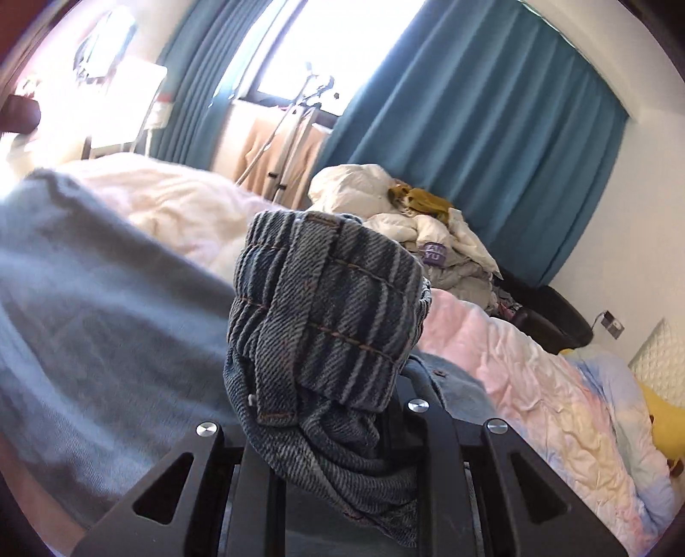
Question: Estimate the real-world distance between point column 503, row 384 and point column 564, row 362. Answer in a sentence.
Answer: The actual distance between point column 503, row 384 and point column 564, row 362 is close to 52.3 centimeters.

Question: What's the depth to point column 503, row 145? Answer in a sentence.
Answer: Looking through the camera, point column 503, row 145 is about 112.2 centimeters away.

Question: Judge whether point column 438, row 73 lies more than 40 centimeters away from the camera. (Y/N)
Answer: Y

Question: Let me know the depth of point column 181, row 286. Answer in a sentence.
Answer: The distance between the lens and point column 181, row 286 is 19.2 centimeters.

